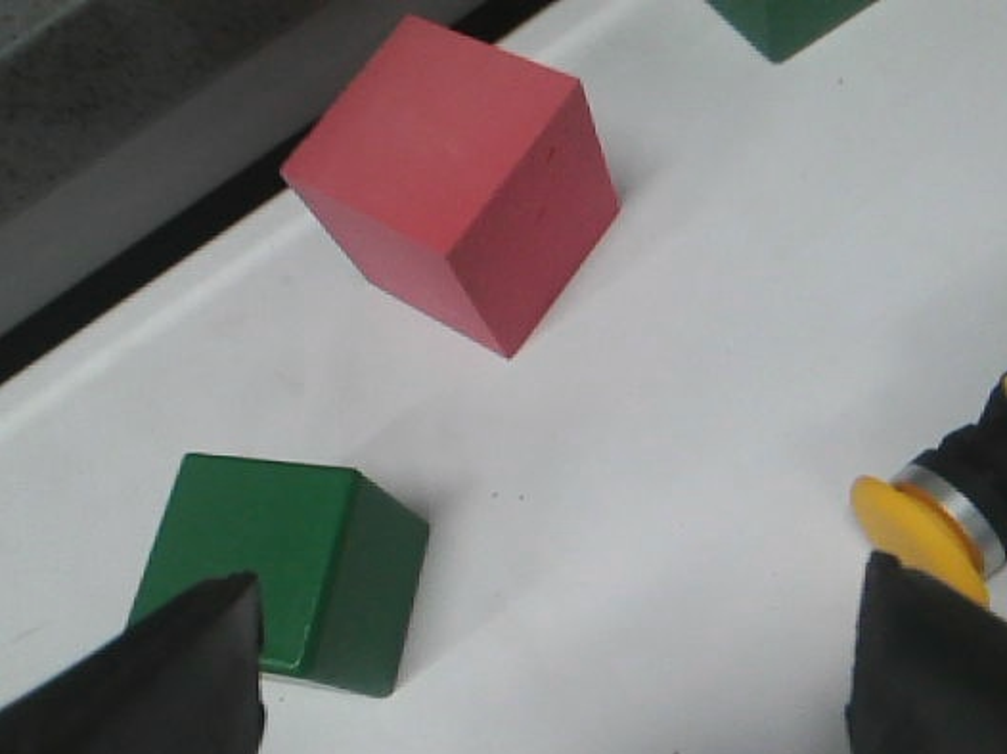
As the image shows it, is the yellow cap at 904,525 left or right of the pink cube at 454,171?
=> Right.
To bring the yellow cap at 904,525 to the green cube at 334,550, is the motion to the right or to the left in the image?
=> Left.
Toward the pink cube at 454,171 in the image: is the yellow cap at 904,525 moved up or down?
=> Up.
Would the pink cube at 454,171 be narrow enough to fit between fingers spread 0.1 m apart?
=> Yes.
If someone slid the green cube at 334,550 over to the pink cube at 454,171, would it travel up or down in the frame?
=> Up.
